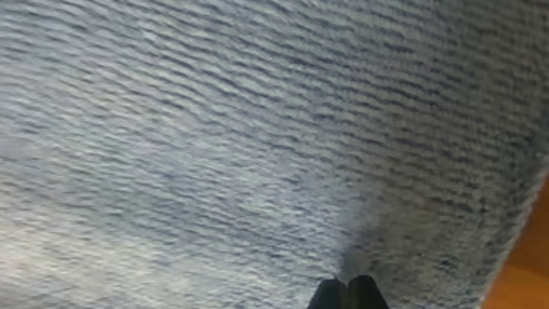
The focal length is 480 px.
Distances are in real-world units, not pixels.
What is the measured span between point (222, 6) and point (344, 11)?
2.2 centimetres

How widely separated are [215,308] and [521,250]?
0.069 metres

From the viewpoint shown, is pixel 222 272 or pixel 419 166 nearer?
pixel 419 166

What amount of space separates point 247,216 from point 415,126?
3.9 cm

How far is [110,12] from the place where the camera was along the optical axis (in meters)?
0.092

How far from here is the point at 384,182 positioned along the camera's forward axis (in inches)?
3.63

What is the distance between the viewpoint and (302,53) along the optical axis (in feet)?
0.283

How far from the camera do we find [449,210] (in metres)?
0.091

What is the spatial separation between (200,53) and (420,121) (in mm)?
43

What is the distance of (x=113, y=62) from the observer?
0.313 ft

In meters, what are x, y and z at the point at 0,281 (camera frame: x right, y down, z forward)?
(-0.065, 0.031, 0.126)

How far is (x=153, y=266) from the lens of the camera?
0.374 ft

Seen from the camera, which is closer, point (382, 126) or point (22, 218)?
point (382, 126)

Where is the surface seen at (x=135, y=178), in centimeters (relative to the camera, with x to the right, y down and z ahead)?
(-2.8, 0.5, 10.5)

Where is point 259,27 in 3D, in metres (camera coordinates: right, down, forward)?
(-0.002, -0.023, 0.086)

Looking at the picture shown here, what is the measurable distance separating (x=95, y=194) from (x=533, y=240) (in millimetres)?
92

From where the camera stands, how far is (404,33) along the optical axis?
81 millimetres

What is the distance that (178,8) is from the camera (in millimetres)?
88

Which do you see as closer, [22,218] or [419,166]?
[419,166]

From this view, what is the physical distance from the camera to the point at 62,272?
0.121 m

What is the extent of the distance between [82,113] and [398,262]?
7.1cm
